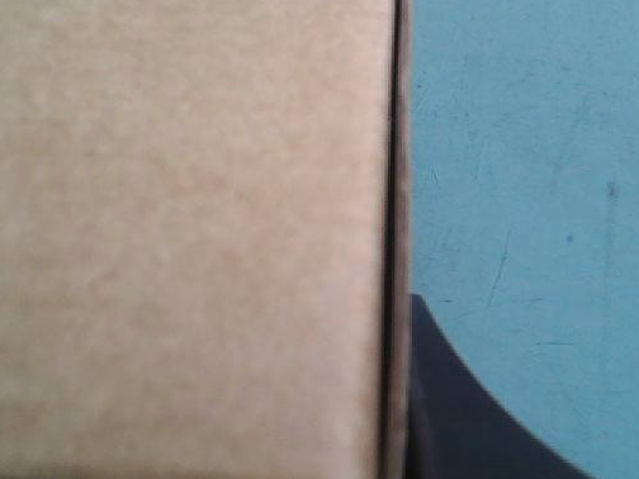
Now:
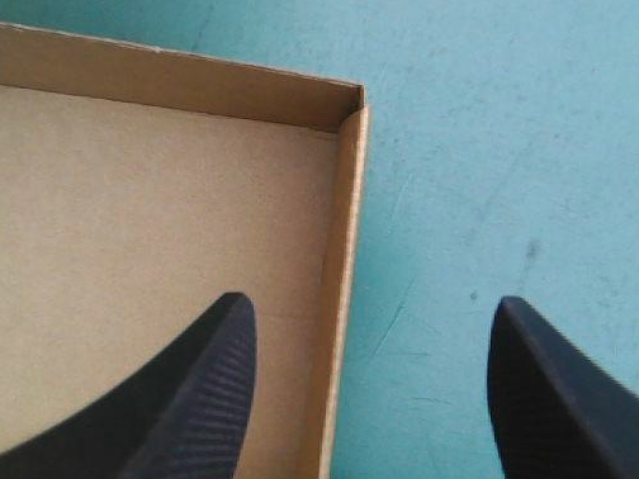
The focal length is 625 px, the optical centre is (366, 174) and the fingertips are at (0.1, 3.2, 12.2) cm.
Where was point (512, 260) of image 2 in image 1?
[597, 202]
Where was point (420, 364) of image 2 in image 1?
[535, 309]
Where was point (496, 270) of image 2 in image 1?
[584, 213]
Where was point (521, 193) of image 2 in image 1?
[587, 143]
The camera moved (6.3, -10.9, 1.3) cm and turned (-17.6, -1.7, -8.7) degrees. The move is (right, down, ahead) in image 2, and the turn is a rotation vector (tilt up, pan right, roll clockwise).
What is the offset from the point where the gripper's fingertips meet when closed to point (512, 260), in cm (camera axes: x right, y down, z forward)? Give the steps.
Match in image 1: (597, 202)
Lens distortion: small
Corrected for the turn = (597, 202) rotated by (17.6, 1.7, 8.7) degrees = (632, 44)
Parallax in y = 44 - 260 = -216 px
Pixels from centre = 44 - 174 = -130 px
Depth = (focal length * move down - pixels from centre * move ahead) / parallax = (625 * (-10.9) - (-130) * 1.3) / (-216) = (-6812.5 - (-169)) / (-216) = -6643.5 / (-216) = 30.8 cm
Right of the camera = (x - centre x) * depth / focal length = (512 - 366) * 30.8 / 625 = 7.2 cm
Down from the camera = (y - centre y) * depth / focal length = (260 - 174) * 30.8 / 625 = 4.2 cm
Offset = (right, down, depth) - fingertips = (7.2, 4.2, 30.8) - (0.1, 3.2, 12.2) = (7.1, 1.0, 18.6) cm
Would closing now pinch that exact spot? no
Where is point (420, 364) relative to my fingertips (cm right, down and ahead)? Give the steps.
Match in image 1: (535, 309)
Lens distortion: small
Corrected for the turn = (535, 309) rotated by (17.6, 1.7, 8.7) degrees = (543, 141)
Parallax in y = 141 - 364 = -223 px
Pixels from centre = 141 - 174 = -33 px
Depth = (focal length * move down - pixels from centre * move ahead) / parallax = (625 * (-10.9) - (-33) * 1.3) / (-223) = (-6812.5 - (-42.9)) / (-223) = -6769.6 / (-223) = 30.4 cm
Right of the camera = (x - centre x) * depth / focal length = (420 - 366) * 30.4 / 625 = 2.6 cm
Down from the camera = (y - centre y) * depth / focal length = (364 - 174) * 30.4 / 625 = 9.2 cm
Offset = (right, down, depth) - fingertips = (2.6, 9.2, 30.4) - (0.1, 3.2, 12.2) = (2.5, 6.0, 18.2) cm
Would closing now pinch that exact spot? no
